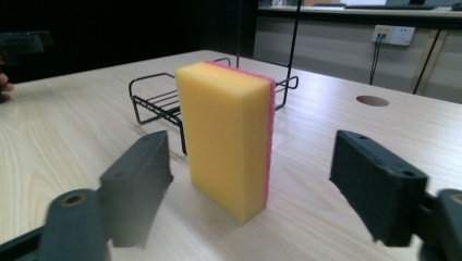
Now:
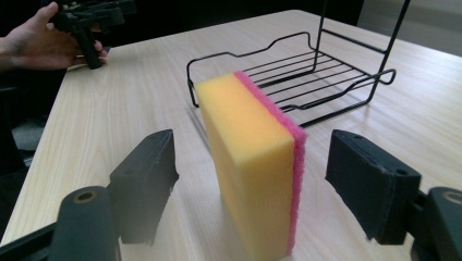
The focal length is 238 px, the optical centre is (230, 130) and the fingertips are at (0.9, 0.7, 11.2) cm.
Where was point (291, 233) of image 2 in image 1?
[266, 181]
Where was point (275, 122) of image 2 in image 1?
[253, 77]
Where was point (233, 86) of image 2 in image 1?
[210, 66]
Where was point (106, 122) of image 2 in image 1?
[35, 149]
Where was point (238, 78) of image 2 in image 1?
[210, 63]
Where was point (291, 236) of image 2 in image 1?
[266, 185]
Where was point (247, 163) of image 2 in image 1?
[246, 98]
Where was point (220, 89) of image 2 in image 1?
[201, 68]
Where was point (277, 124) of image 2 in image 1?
[255, 78]
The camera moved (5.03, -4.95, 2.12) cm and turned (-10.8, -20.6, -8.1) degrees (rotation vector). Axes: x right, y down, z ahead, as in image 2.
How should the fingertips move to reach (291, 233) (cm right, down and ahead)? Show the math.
In image 1: (266, 181)
Lens distortion: small
Corrected for the turn = (266, 181) rotated by (10.8, 20.6, 8.1) degrees = (355, 150)
Shift in y = 150 - 233 = -83 px
Pixels from centre = 150 - 130 = 20 px
Depth = (focal length × move down - pixels from centre × move ahead) / shift = (238 × (-4.95) - 20 × 2.12) / (-83) = (-1178.1 - 42.4) / (-83) = -1220.5 / (-83) = 14.7 cm
Right of the camera = (x - centre x) × depth / focal length = (291 - 230) × 14.7 / 238 = 3.8 cm
Down from the camera = (y - centre y) × depth / focal length = (233 - 130) × 14.7 / 238 = 6.4 cm
From the fingertips = (right, down, depth) - fingertips = (3.8, 6.4, 14.7) - (0.9, 0.7, 11.2) = (2.9, 5.7, 3.5) cm
Between the fingers? no
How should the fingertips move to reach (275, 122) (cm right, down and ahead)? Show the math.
In image 1: (253, 77)
Lens distortion: small
Corrected for the turn = (253, 77) rotated by (10.8, 20.6, 8.1) degrees = (364, 29)
Shift in y = 29 - 122 = -93 px
Pixels from centre = 29 - 130 = -101 px
Depth = (focal length × move down - pixels from centre × move ahead) / shift = (238 × (-4.95) - (-101) × 2.12) / (-93) = (-1178.1 - (-214.12)) / (-93) = -963.98 / (-93) = 10.4 cm
Right of the camera = (x - centre x) × depth / focal length = (275 - 230) × 10.4 / 238 = 2.0 cm
Down from the camera = (y - centre y) × depth / focal length = (122 - 130) × 10.4 / 238 = -0.3 cm
From the fingertips = (right, down, depth) - fingertips = (2.0, -0.3, 10.4) - (0.9, 0.7, 11.2) = (1.1, -1.0, -0.8) cm
Between the fingers? maybe
